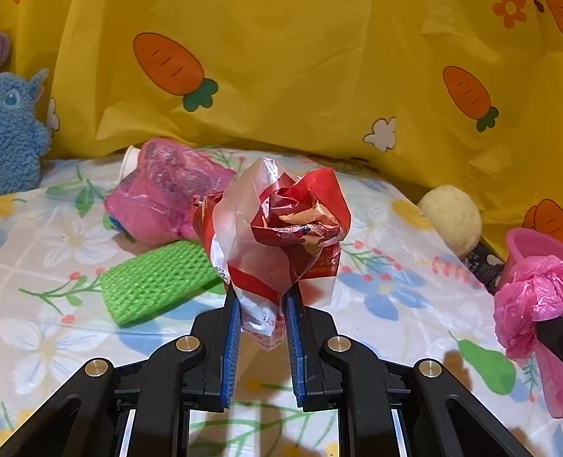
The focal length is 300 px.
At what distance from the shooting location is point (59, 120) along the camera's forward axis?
34.1 centimetres

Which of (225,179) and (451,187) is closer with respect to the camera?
(225,179)

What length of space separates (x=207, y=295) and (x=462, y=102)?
0.590 m

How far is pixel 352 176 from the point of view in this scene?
49.9 centimetres

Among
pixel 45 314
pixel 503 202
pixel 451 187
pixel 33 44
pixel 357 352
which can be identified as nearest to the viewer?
pixel 357 352

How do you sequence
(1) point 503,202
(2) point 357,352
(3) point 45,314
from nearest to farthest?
(2) point 357,352
(3) point 45,314
(1) point 503,202

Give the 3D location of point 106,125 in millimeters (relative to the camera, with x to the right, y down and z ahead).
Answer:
(-256, -150, 367)

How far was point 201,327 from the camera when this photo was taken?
0.293 feet

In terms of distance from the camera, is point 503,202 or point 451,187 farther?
point 503,202

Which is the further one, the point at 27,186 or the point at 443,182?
the point at 443,182

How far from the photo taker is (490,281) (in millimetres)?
507

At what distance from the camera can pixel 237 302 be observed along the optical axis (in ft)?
0.346

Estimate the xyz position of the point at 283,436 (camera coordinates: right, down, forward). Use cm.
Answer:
(0.3, 13.8, 16.4)

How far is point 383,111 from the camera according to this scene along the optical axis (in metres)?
0.417

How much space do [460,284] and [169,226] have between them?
0.347 meters

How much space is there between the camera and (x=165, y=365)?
6.8 centimetres

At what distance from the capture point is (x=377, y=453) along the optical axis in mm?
44

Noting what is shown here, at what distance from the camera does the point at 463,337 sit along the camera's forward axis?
0.258m

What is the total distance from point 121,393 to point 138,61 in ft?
1.568

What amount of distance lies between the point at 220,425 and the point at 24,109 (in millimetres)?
470

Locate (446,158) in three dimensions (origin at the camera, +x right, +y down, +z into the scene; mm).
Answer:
(357, -144, 563)

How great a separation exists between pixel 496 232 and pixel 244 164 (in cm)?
59.2

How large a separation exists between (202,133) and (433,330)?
44.9 cm
